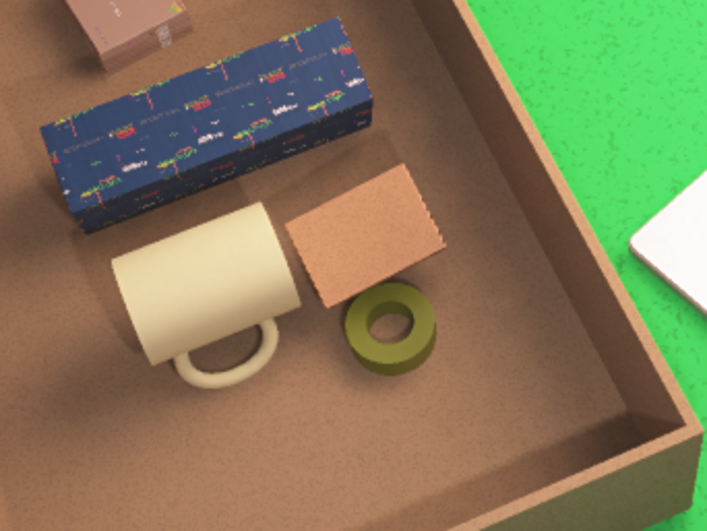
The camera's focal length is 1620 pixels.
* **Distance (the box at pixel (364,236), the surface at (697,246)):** 22.6 cm
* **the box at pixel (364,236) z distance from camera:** 106.0 cm
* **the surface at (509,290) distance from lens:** 109.5 cm
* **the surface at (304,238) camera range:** 106.4 cm
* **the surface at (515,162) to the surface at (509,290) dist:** 8.7 cm
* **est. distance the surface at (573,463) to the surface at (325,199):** 26.1 cm
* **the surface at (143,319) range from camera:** 101.8 cm
